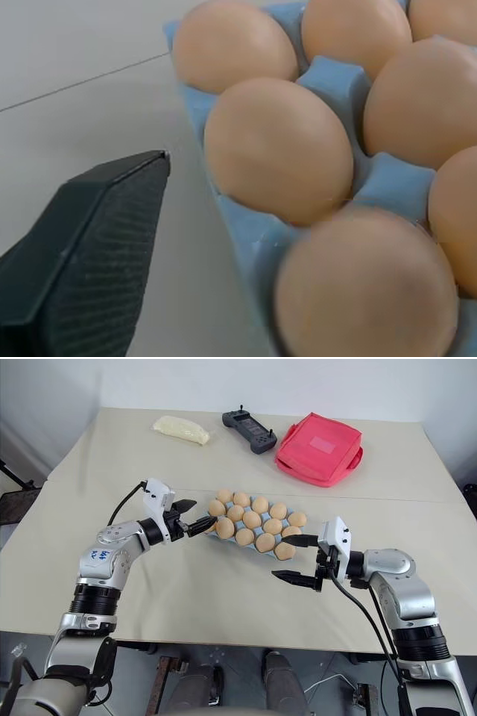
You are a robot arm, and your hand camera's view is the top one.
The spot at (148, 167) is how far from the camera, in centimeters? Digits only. 9.5
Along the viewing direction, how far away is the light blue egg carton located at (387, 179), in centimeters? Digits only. 13.6
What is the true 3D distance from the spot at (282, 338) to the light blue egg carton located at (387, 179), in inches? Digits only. 1.9
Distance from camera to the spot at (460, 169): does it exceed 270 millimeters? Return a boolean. false
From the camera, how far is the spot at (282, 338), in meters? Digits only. 0.119
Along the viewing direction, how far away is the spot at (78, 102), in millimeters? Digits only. 210
